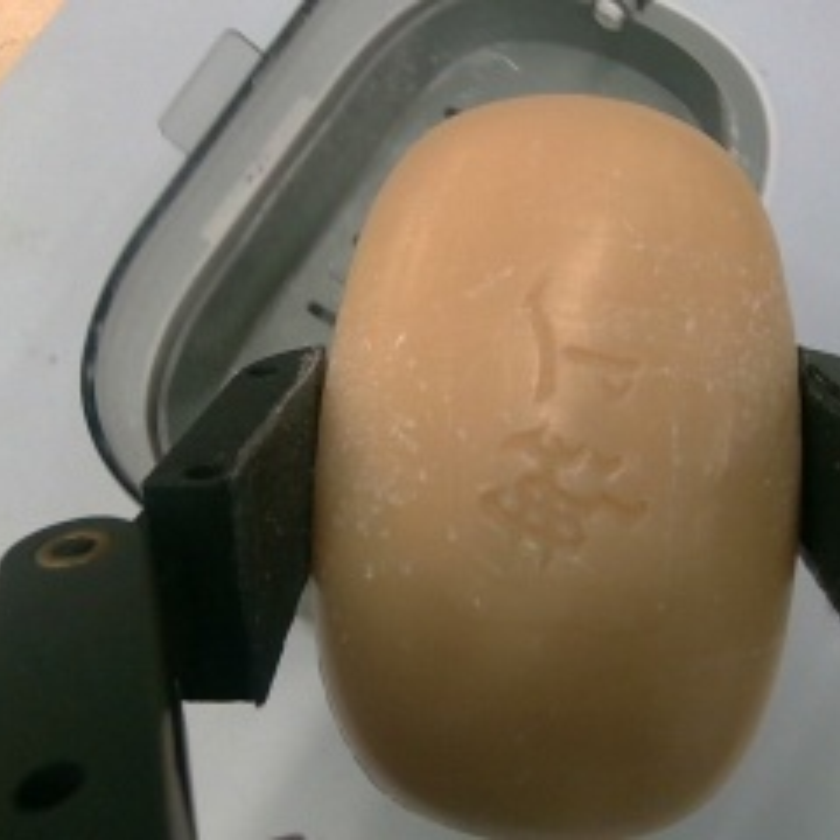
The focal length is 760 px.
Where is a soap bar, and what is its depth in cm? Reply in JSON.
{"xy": [558, 498], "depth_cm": 7.9}
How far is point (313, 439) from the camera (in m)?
0.096
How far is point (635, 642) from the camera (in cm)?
8.0
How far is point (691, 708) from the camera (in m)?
0.083
